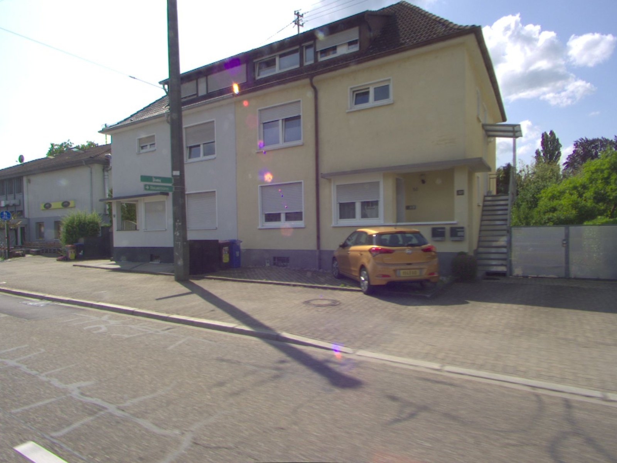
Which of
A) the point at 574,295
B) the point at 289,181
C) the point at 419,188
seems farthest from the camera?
the point at 289,181

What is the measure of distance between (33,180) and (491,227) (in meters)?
36.3

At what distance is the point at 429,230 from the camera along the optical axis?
38.1 ft

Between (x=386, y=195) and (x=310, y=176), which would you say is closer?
(x=386, y=195)

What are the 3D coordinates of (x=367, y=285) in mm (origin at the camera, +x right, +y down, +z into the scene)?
(1372, 1210, 8821)

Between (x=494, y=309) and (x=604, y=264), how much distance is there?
5703 millimetres

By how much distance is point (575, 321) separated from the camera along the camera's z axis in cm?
651

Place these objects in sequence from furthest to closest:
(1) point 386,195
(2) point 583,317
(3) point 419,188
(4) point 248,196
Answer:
(4) point 248,196 > (3) point 419,188 > (1) point 386,195 > (2) point 583,317

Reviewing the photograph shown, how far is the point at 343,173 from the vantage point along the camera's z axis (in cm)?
1249

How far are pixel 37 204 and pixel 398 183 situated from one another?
32918 mm

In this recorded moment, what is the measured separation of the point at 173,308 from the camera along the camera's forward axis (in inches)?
299

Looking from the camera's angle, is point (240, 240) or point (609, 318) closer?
point (609, 318)

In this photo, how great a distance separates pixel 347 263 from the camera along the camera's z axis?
10213 millimetres

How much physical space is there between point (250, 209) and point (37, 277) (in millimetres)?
7885

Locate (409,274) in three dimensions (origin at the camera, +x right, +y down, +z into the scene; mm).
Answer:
(2217, 898, 8365)

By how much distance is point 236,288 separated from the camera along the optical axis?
9827 millimetres

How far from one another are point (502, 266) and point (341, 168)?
19.6 feet

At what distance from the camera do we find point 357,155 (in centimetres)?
1279

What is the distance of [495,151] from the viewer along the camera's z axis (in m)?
18.6

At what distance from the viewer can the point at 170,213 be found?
1760cm

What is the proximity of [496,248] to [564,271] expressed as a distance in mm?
2094

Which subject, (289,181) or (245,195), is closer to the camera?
(289,181)

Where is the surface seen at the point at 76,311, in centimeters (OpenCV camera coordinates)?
(-491, 163, 782)
